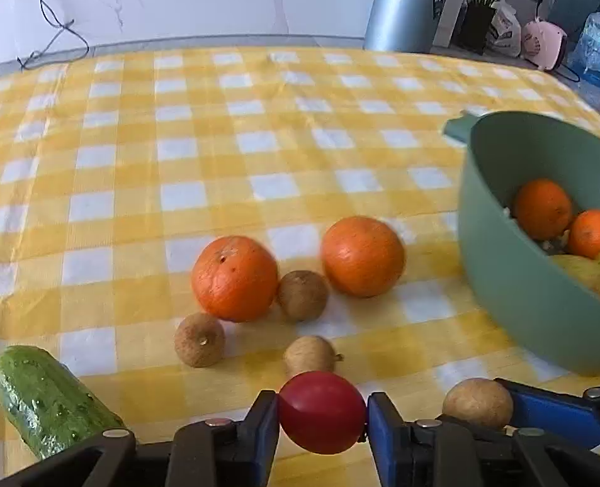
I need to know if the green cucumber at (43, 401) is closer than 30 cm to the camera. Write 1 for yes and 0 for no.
1

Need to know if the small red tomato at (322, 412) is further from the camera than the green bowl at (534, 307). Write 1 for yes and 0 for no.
0

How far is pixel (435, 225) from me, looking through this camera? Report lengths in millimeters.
321 mm

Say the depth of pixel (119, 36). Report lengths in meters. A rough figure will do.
1.47 m

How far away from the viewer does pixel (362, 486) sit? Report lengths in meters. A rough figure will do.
0.19 m

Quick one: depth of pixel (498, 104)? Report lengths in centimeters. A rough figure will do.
50 cm

